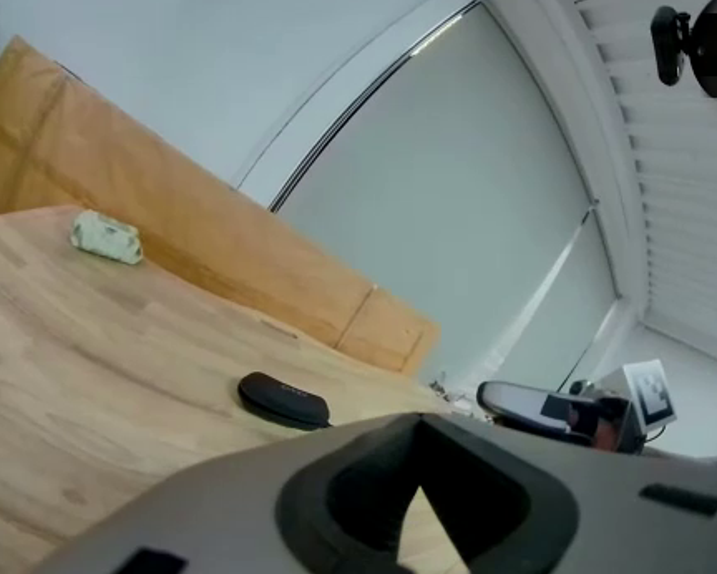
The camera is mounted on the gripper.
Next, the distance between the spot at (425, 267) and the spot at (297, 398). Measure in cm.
It comes to 91.3 centimetres.

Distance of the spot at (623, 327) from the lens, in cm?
About 208.0 centimetres.

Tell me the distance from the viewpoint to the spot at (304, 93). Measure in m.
It's about 0.656 metres away.

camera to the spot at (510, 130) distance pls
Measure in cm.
Its depth is about 106.5 centimetres.

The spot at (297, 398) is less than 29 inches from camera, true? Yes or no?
yes

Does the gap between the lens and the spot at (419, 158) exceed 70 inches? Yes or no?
no

